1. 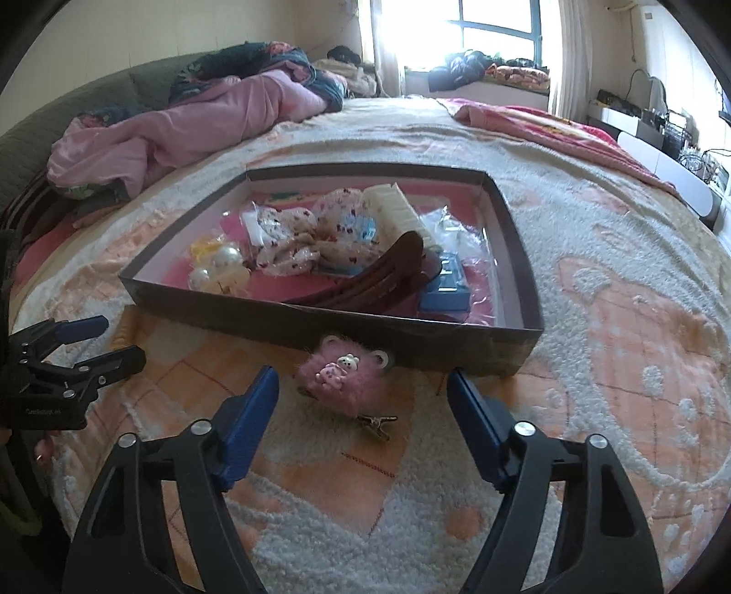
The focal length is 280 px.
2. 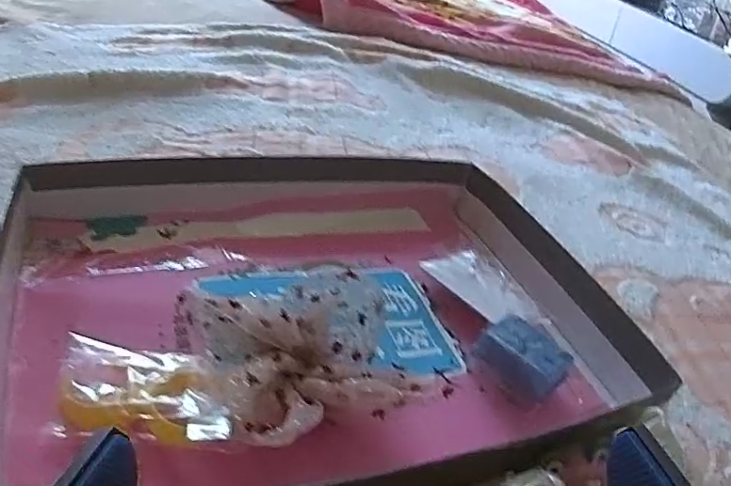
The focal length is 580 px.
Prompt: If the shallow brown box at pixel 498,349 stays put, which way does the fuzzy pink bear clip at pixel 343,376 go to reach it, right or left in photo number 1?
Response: right

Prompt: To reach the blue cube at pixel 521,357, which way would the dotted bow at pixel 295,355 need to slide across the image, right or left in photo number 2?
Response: right

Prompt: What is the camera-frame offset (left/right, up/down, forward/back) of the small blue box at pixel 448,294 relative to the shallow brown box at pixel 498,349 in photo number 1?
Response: left: 17mm, up: 27mm, forward: 31mm

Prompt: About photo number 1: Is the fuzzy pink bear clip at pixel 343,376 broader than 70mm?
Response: nope

